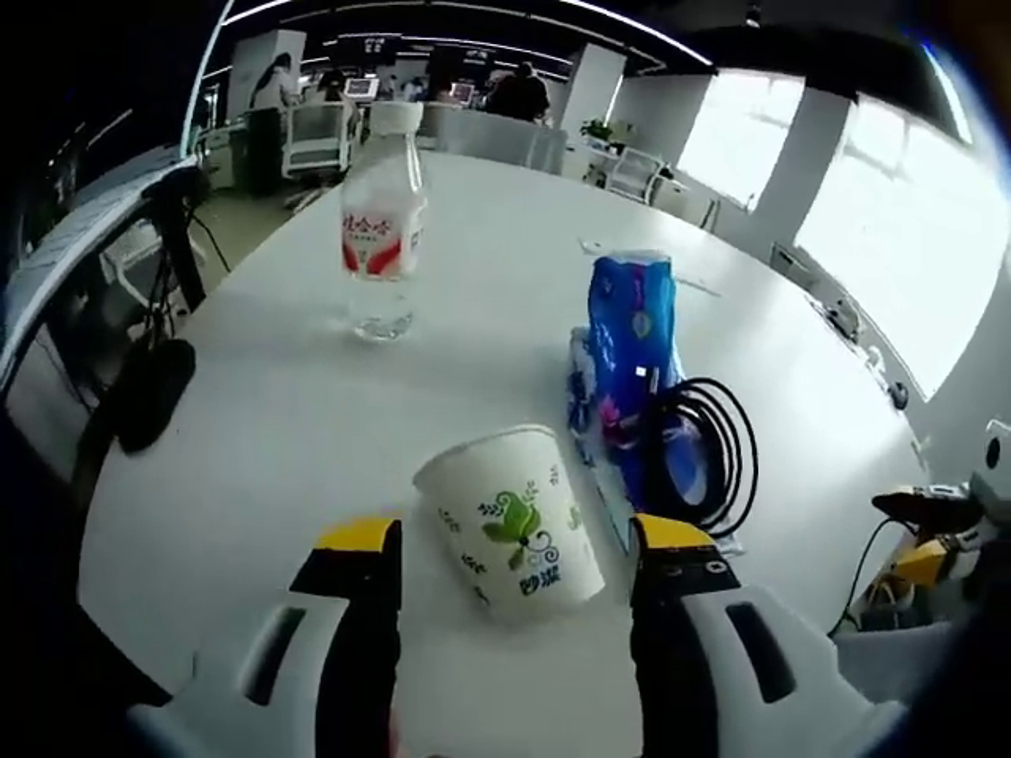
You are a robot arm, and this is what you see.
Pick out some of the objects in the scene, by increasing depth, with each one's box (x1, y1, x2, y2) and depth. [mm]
1. white paper cup: [414, 425, 605, 622], 122 mm
2. clear plastic water bottle: [341, 101, 427, 341], 163 mm
3. black coiled cable: [640, 377, 758, 538], 222 mm
4. blue plastic package: [588, 254, 698, 510], 223 mm
5. white office chair: [283, 103, 351, 177], 1538 mm
6. white office chair: [605, 147, 665, 204], 2698 mm
7. green potted plant: [580, 118, 613, 150], 2800 mm

